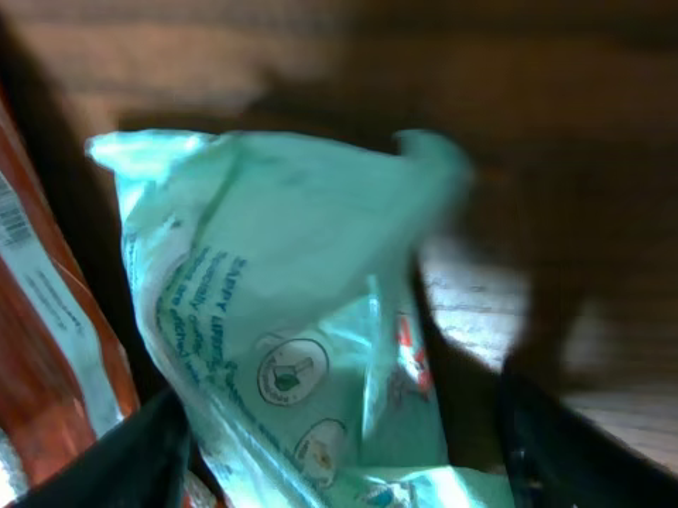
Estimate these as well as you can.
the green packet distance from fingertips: 45 mm
